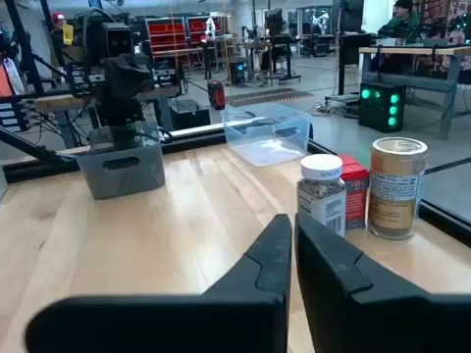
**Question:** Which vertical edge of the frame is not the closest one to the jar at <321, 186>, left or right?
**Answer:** left

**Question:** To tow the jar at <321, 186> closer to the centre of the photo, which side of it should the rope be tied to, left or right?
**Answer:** left

